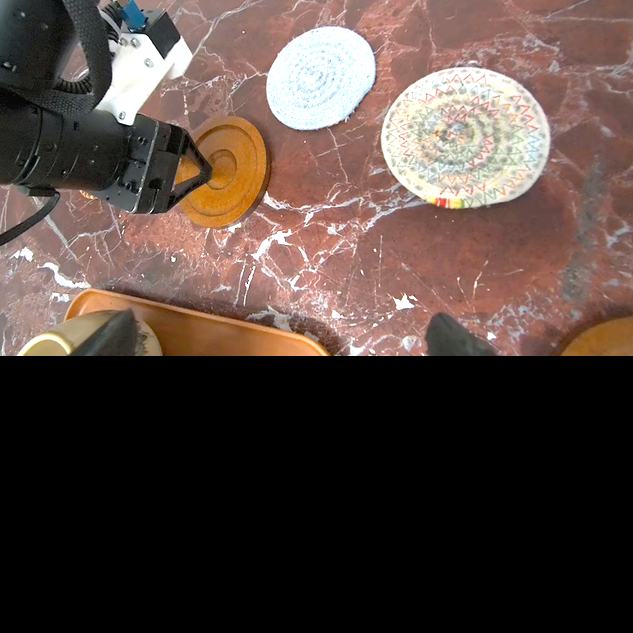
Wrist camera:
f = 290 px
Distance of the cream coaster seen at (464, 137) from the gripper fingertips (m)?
0.198 m

